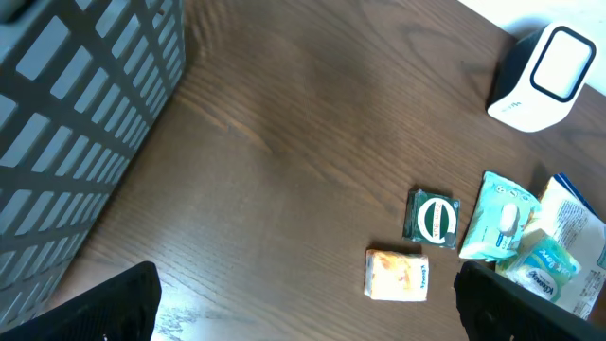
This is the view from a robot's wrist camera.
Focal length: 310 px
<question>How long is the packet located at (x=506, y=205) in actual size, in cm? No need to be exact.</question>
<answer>Best guess, 11 cm.</answer>
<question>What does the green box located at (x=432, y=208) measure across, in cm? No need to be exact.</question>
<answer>Roughly 7 cm.</answer>
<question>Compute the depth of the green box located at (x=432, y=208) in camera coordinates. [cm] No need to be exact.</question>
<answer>About 38 cm from the camera.</answer>
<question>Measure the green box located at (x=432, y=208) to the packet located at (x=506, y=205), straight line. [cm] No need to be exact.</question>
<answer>Close to 10 cm.</answer>
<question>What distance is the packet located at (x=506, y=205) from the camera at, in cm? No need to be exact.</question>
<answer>That's 40 cm.</answer>
